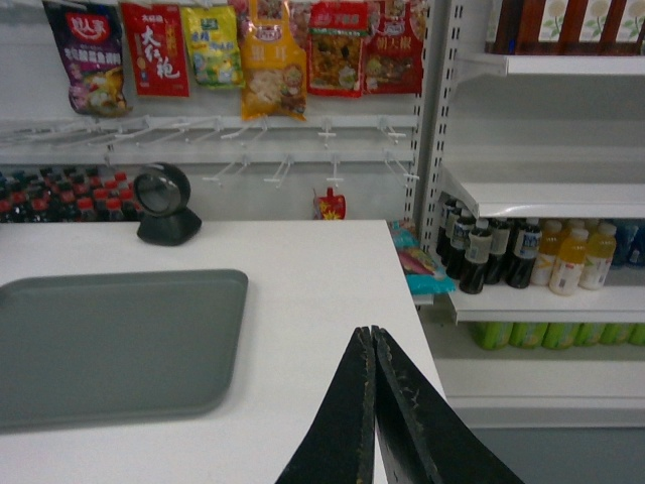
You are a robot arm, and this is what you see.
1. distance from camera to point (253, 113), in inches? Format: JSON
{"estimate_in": 42.6}
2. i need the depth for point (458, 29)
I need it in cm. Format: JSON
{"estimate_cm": 103.2}
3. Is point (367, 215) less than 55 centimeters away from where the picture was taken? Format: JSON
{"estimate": false}
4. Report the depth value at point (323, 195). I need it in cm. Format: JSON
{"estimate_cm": 122.3}
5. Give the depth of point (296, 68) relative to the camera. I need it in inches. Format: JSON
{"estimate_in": 39.7}
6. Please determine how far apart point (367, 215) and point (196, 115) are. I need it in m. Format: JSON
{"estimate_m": 0.569}
